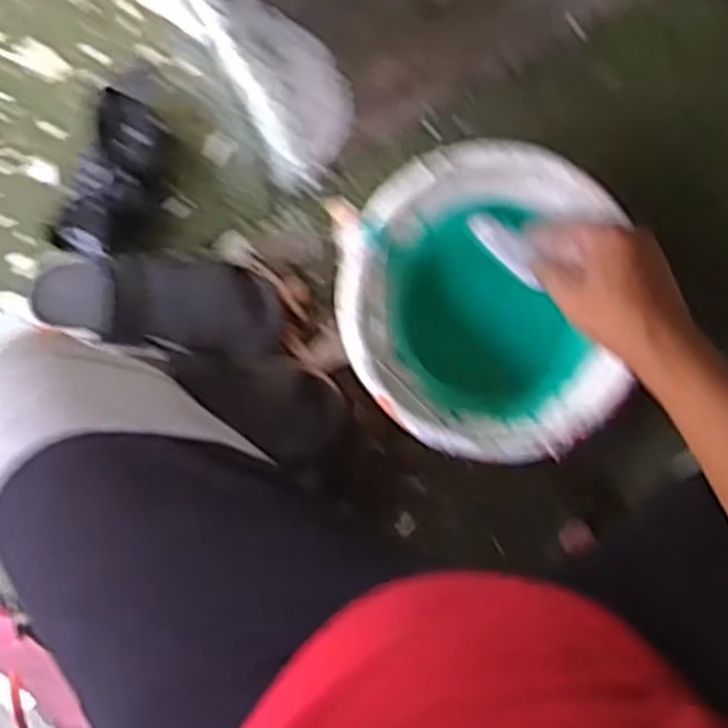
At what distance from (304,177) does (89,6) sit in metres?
0.264

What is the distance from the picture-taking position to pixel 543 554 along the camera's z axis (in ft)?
2.709

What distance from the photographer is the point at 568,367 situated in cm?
76.5

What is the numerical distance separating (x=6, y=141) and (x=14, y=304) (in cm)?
15.8

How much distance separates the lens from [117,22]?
86.1 cm

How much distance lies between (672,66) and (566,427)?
0.387 m

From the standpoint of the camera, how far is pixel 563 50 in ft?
2.716

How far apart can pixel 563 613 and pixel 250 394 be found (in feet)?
1.400

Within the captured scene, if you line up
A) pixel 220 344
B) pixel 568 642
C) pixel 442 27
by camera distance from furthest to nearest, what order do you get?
1. pixel 220 344
2. pixel 442 27
3. pixel 568 642

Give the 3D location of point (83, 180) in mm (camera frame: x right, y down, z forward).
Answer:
(-241, -157, 773)

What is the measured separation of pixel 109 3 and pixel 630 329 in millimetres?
616

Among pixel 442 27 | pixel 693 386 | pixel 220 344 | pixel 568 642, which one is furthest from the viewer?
pixel 220 344

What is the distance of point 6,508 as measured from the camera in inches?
23.27

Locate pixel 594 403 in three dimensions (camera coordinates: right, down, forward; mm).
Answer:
(189, 32, 677)

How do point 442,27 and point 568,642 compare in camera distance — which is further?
point 442,27

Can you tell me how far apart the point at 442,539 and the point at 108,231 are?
42.5cm

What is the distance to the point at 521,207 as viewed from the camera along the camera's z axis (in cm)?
72.1

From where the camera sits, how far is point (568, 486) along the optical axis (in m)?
0.814

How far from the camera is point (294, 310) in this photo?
82.9 cm

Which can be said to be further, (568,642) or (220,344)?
(220,344)

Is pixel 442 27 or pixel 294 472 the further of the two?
pixel 294 472

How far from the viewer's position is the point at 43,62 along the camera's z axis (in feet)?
2.869

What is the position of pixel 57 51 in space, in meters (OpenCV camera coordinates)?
(-0.294, -0.299, 0.872)
